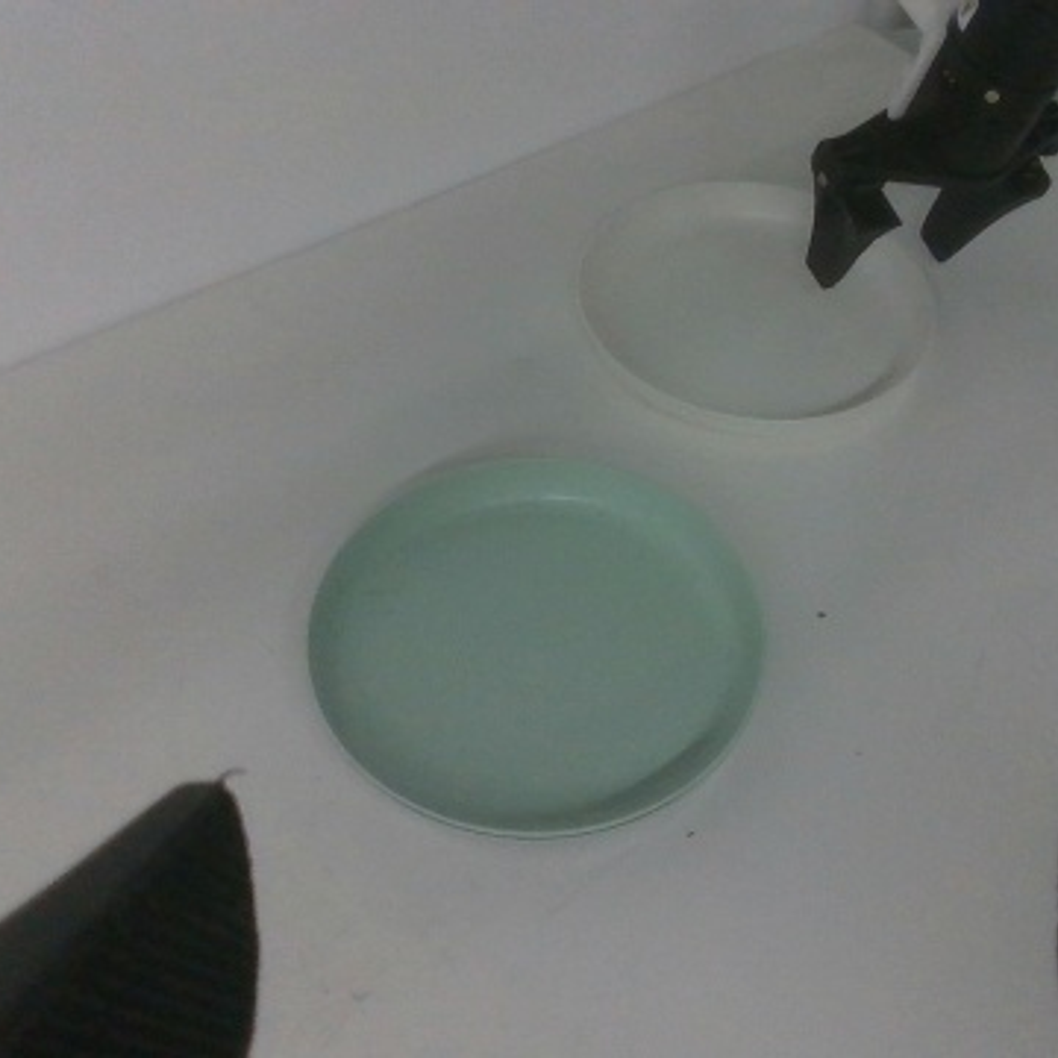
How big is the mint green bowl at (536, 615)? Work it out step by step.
Real span ≈ 18.6 cm
Edges: (310, 648), (762, 648)
Span in the image = 762 − 310 = 452 px
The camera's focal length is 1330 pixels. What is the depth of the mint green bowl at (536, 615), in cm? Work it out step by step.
Distance from the camera = focal length × real span / span in the image = 1330 × 18.6 / 452 = 54.7 cm
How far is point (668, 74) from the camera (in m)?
0.810
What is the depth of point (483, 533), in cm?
59.2
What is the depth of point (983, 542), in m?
0.608
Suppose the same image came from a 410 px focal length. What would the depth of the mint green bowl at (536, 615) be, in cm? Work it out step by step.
Distance from the camera = focal length × real span / span in the image = 410 × 18.6 / 452 = 16.9 cm
